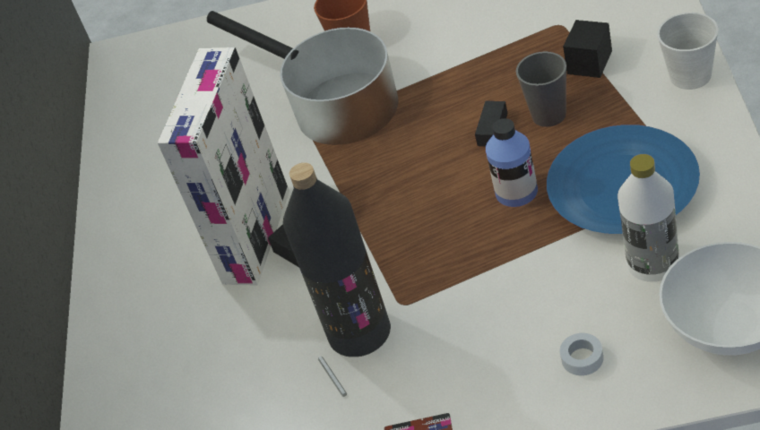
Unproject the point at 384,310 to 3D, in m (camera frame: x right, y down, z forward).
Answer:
(0.007, 0.127, 1.831)

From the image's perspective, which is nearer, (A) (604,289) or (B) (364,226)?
(A) (604,289)

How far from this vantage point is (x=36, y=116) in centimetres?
206.1

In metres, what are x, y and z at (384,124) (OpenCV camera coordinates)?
(0.006, -0.140, 2.132)

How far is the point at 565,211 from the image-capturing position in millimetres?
1908

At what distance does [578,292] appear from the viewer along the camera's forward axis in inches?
72.02

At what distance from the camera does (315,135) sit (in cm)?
213.2

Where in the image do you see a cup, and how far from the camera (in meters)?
[544,87], 1.986 meters

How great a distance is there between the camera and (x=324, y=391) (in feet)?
5.930

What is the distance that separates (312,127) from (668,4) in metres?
0.603

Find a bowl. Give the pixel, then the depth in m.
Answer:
[715, 297], 1.768 m

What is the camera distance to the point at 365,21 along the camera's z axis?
221.3 cm

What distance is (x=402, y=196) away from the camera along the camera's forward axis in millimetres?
2022

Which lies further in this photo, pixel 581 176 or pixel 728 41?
pixel 728 41

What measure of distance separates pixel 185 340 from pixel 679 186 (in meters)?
0.719

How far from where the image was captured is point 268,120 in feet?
7.234

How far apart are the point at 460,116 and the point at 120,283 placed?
57.2 centimetres

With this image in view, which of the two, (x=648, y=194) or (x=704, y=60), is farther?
(x=704, y=60)

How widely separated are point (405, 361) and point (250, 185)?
0.341 m
